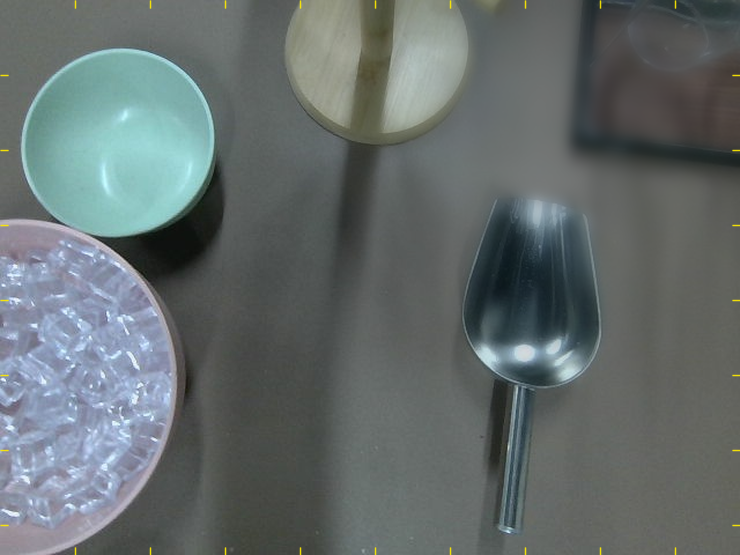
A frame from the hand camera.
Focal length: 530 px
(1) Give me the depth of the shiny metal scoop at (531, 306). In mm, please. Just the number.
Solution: 390
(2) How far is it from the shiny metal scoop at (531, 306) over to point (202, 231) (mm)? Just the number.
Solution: 258
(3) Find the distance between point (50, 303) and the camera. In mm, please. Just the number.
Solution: 362
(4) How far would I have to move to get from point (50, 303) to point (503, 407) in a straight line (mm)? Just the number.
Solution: 331
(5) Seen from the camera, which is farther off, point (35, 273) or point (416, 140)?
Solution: point (416, 140)
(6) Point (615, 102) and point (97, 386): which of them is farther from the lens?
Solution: point (615, 102)
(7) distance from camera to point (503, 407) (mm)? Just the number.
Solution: 406
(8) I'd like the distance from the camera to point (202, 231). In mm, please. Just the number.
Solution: 421
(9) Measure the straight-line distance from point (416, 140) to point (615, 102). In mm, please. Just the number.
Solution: 161
